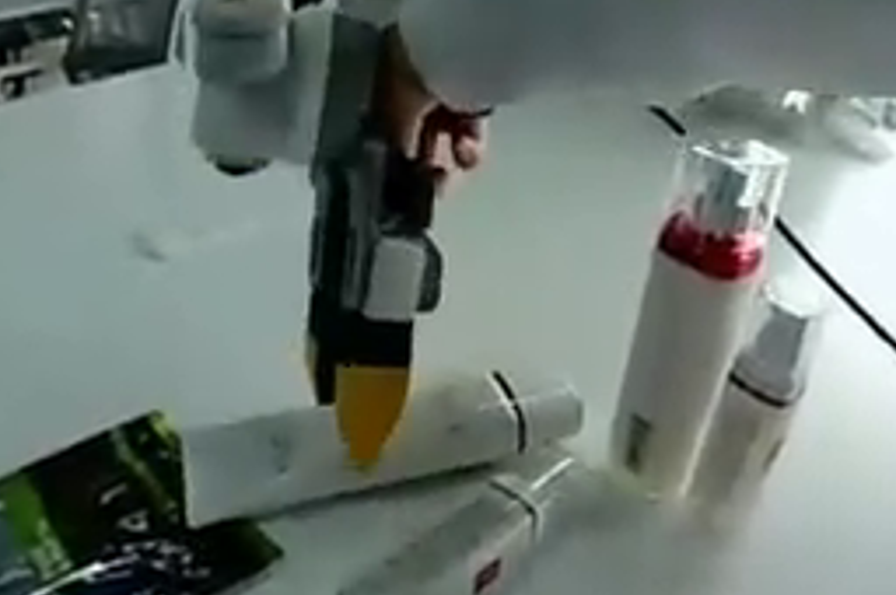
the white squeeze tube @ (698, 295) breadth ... 4.4 cm
